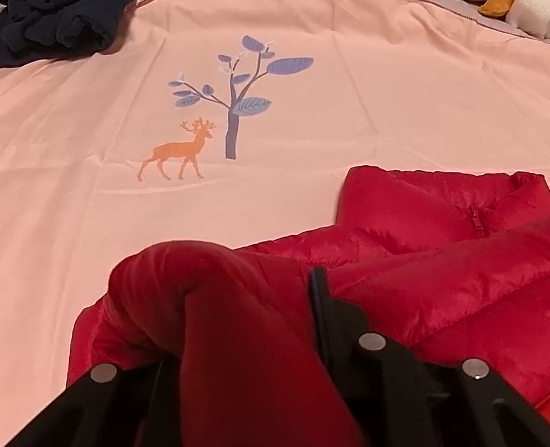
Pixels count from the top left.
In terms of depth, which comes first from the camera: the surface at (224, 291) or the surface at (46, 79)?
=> The surface at (224, 291)
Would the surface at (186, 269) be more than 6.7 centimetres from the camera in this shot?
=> Yes
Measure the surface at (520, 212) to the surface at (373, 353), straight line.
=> About 21.6 centimetres
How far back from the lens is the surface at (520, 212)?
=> About 21.1 centimetres
